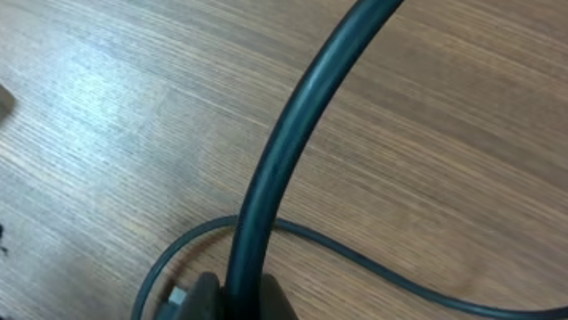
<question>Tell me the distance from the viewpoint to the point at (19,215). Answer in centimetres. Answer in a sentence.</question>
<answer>The distance between the lens and the point at (19,215) is 32.0 centimetres.</answer>
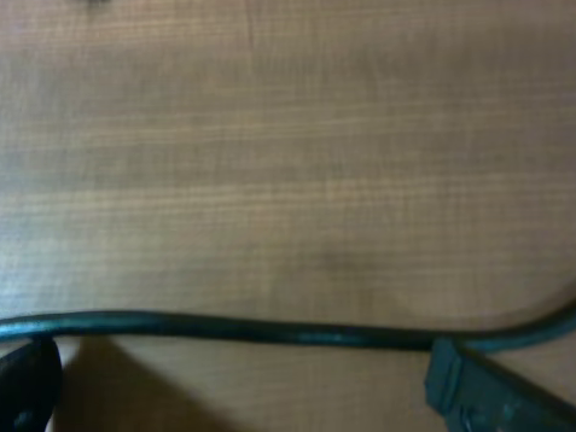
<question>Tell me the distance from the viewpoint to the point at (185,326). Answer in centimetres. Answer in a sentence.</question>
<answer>The distance between the lens and the point at (185,326) is 9.9 centimetres.</answer>
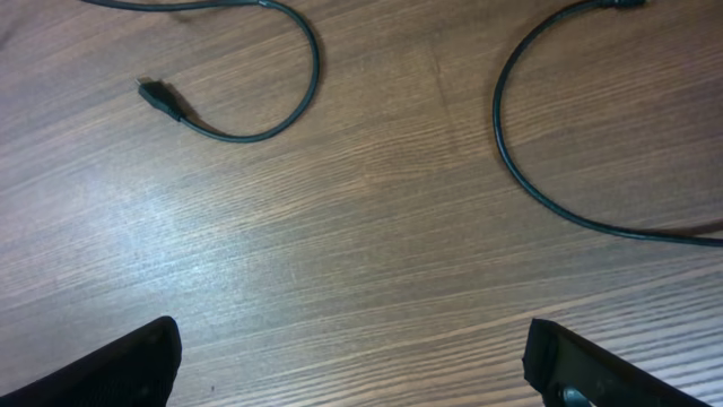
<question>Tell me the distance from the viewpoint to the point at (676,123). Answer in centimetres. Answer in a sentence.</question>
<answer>The distance between the lens and the point at (676,123) is 25.7 centimetres.</answer>
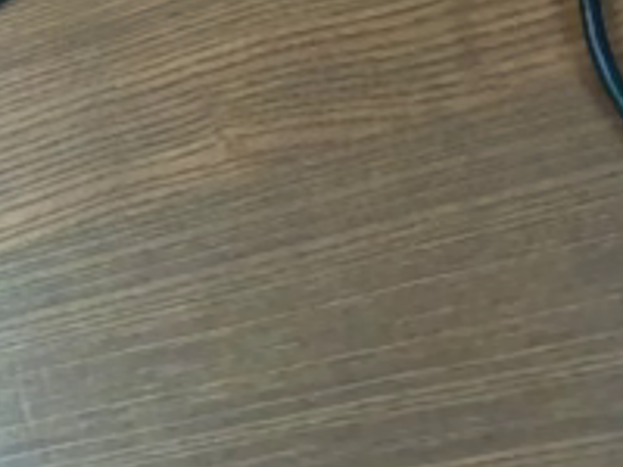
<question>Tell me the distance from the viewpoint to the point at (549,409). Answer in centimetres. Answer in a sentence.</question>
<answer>The distance between the lens and the point at (549,409) is 28.2 centimetres.</answer>
